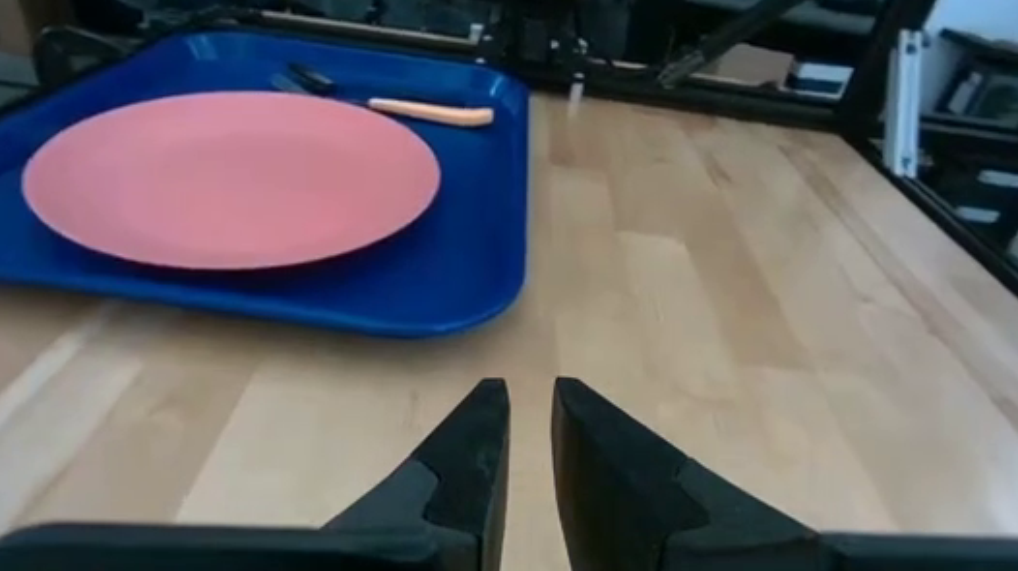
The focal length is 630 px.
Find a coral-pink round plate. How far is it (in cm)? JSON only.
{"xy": [221, 179], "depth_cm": 43.4}
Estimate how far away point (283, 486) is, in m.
0.246
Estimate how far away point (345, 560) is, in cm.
3.4
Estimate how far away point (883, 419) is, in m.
0.321
